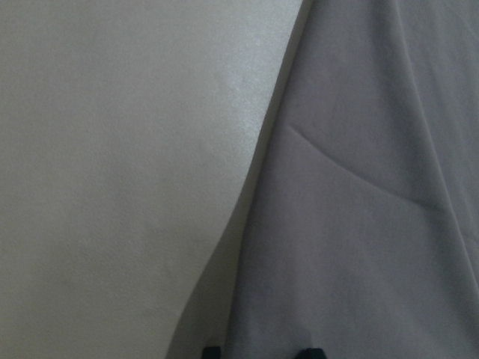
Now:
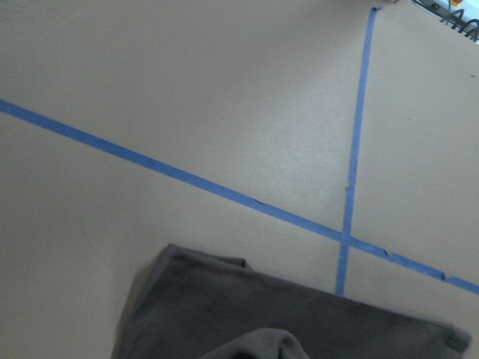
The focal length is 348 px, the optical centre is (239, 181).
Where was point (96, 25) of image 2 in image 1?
out of view
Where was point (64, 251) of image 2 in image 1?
out of view
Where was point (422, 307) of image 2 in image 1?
out of view
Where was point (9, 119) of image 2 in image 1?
out of view
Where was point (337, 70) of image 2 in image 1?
out of view
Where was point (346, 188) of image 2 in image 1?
out of view
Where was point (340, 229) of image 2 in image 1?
out of view
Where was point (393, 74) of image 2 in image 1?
out of view
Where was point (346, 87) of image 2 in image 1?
out of view
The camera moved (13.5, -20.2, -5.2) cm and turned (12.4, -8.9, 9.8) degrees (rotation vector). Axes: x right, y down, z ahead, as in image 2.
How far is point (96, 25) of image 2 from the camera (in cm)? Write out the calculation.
In image 1: out of view, so can't triangulate
Depth by eye ≈ 34.0 cm
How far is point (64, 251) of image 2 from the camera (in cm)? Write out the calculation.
In image 1: out of view, so can't triangulate
Depth by eye ≈ 26.5 cm
